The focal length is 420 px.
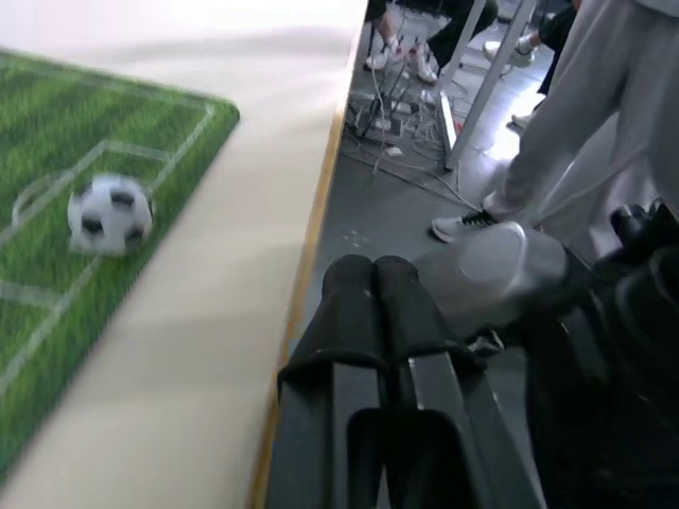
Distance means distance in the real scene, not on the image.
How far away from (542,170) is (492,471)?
1.213 meters

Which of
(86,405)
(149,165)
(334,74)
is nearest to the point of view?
(86,405)

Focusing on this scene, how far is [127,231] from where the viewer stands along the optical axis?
5.26 inches

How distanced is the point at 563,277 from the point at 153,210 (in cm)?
31.1

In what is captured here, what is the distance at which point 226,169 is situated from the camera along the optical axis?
0.606 feet

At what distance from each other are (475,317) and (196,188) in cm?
25.8

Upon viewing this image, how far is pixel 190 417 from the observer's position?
10.3cm

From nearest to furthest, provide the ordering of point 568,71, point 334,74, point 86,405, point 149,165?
1. point 86,405
2. point 149,165
3. point 334,74
4. point 568,71

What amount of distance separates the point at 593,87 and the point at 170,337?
1.105 metres

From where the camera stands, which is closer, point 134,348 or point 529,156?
point 134,348

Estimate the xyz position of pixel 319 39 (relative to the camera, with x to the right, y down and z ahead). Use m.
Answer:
(-0.016, -0.172, 0.330)

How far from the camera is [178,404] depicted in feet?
0.345

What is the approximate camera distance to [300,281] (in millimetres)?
142

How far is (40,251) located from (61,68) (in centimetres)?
15.7

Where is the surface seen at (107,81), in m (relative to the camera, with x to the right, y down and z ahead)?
(-0.128, -0.097, 0.228)

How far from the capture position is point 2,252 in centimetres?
12.9

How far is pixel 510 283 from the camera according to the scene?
1.084 ft

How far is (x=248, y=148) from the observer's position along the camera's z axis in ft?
0.656

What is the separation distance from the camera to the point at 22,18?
274 millimetres

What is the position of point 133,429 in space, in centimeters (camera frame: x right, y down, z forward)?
(-4.9, 4.2, 9.9)

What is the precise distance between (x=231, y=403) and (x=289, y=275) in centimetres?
4.9

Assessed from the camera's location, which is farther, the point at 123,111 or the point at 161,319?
the point at 123,111

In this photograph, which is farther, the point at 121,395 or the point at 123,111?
the point at 123,111
